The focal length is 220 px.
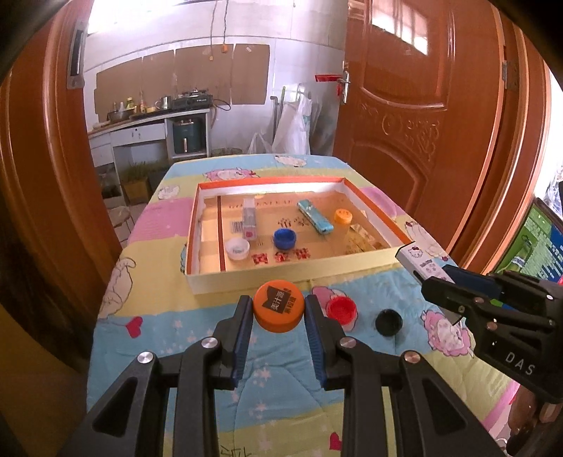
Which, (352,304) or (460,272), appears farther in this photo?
(352,304)

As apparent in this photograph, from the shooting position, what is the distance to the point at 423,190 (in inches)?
23.31

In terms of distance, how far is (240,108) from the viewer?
1.72 metres

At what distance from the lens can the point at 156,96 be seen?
1.42 meters

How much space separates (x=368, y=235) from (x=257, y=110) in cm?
197.1

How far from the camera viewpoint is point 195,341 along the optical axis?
0.18 metres

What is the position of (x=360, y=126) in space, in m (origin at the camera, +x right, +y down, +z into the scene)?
(0.377, -0.552, 0.843)

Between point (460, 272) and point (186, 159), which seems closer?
point (460, 272)

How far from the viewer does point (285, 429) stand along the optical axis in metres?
0.12

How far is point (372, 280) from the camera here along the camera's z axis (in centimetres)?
25.5

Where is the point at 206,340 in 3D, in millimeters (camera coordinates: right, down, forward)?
(-30, 39, 79)

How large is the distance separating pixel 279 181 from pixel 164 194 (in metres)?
0.24

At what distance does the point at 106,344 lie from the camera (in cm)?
15.1

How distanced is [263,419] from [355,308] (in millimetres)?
143

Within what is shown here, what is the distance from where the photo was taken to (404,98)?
0.55m

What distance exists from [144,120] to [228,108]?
0.82m

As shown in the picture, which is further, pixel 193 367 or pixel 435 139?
pixel 435 139

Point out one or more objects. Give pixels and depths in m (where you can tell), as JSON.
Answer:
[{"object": "big orange lid", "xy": [279, 305], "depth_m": 0.117}, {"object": "cartoon quilt", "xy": [169, 338], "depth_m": 0.176}, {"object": "cardboard tray", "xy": [267, 278]}, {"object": "red cap", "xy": [341, 310], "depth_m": 0.212}]
